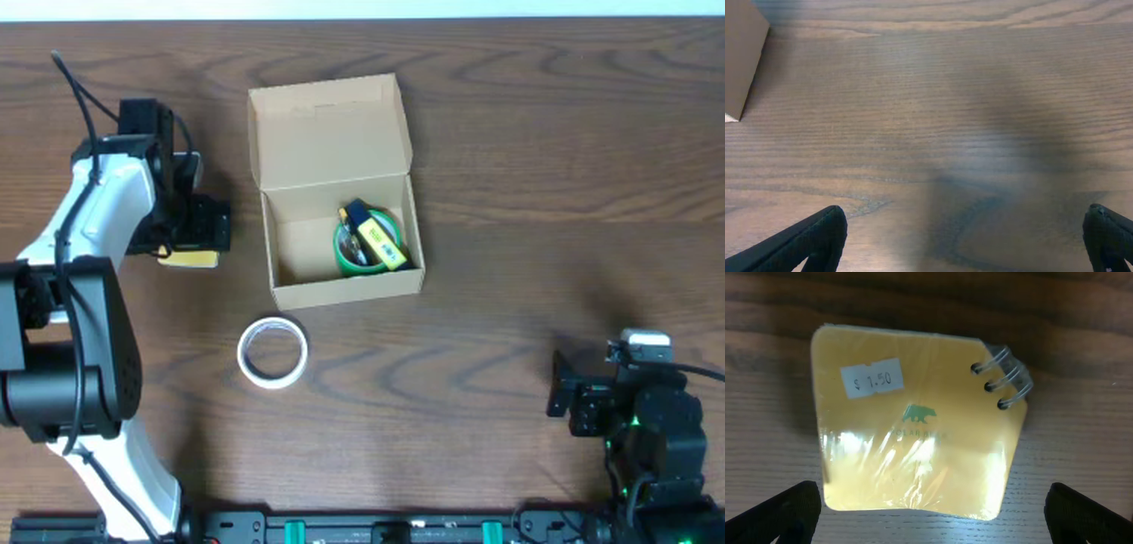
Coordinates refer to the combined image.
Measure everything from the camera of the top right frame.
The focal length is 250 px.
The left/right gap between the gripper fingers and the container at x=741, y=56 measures 8.3in left.
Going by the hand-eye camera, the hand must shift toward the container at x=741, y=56 up.
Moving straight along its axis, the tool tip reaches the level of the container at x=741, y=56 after 6.5in.
